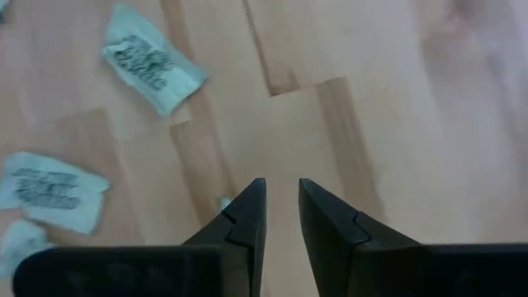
Operator: Grasp planning: width of the pale green packet at (153, 67)?
[A] 1.2 in [B] 1.8 in
Robot: A
Operator: Quick question, how long is the pale green packet at (153, 67)?
[A] 2.3 in [B] 4.8 in
Robot: A
